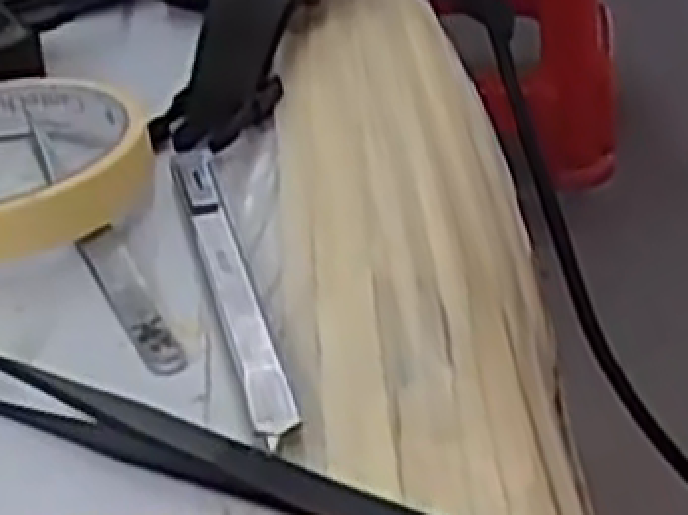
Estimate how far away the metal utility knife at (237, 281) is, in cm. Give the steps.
Opposite edges: (184, 151), (282, 437)
True size across the line of sight ≈ 7.7 cm
Apparent size = √((282 − 184)² + (437 − 151)²) = 302 px
Focal length ≈ 1420 px
Depth = focal length × true size / apparent size = 1420 × 7.7 / 302 = 36.2 cm
